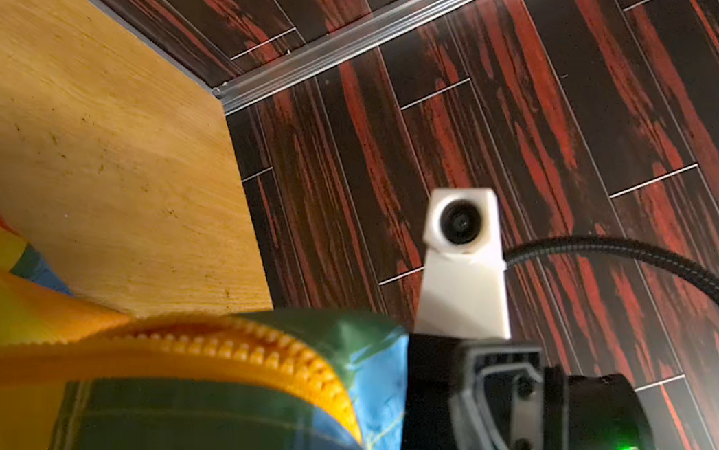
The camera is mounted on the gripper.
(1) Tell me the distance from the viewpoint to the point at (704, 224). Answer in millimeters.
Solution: 584 mm, roughly.
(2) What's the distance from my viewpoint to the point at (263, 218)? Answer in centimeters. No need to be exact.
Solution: 74 cm or so.
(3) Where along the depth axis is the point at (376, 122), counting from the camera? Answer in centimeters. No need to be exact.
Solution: I'd say 72 cm.
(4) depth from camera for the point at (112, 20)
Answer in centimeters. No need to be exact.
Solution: The camera is 52 cm from the point at (112, 20).
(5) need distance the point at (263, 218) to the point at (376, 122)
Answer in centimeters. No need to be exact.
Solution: My estimate is 23 cm.
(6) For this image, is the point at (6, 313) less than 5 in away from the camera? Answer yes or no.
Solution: no
